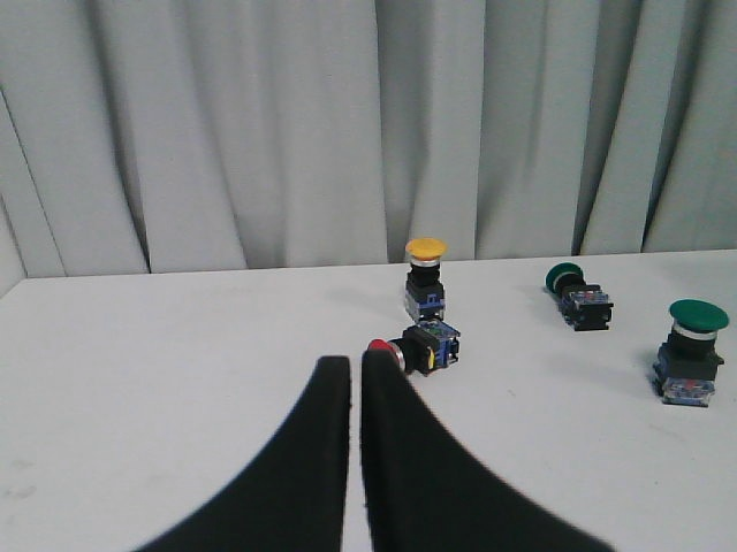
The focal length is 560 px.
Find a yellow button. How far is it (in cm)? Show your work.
Pixel: (423, 247)
Opposite edges: (405, 248), (446, 248)
Span in pixels = 446 - 405 = 41 px
Real span ≈ 3.8 cm
Distance from the camera = focal length × real span / span in pixels = 560 × 3.8 / 41 = 51.9 cm
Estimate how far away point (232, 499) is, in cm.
6.8
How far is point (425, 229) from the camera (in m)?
0.66
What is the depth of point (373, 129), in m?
0.61
